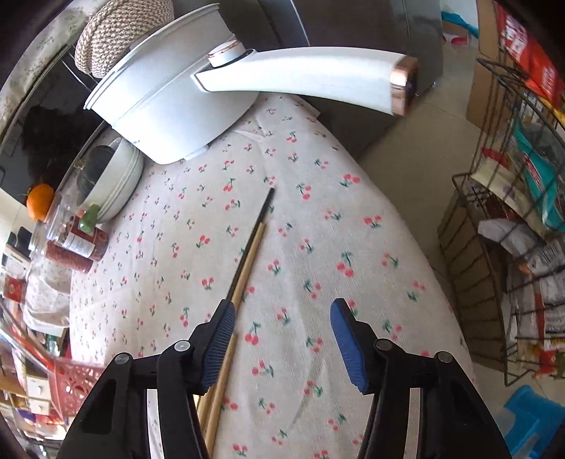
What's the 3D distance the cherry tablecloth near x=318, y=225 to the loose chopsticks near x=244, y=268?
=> about 0.069m
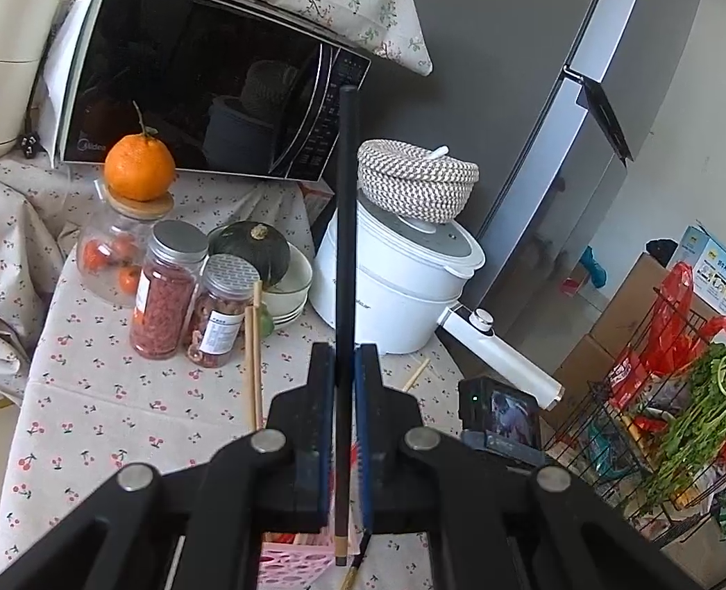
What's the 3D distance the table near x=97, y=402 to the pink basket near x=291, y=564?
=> about 0.234m
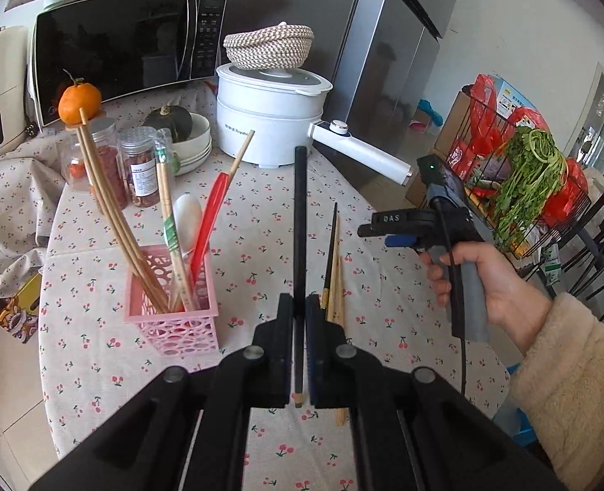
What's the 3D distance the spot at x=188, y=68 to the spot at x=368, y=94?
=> about 0.470m
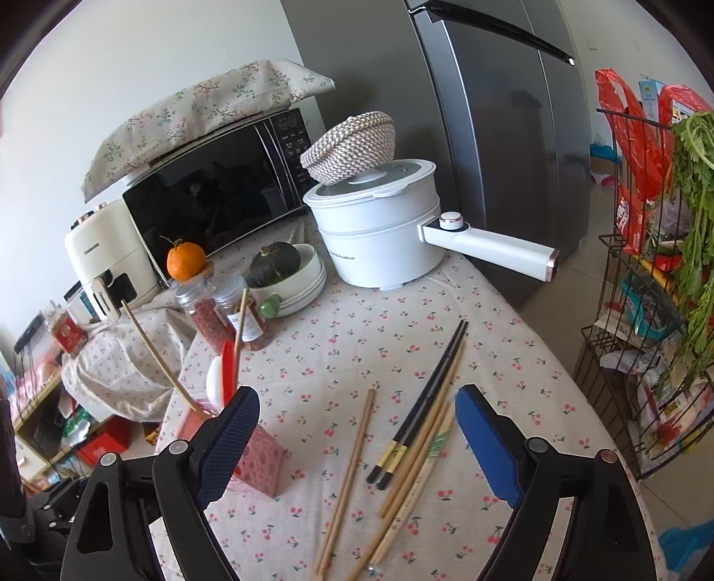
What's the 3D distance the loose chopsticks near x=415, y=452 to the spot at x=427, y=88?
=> about 0.602m
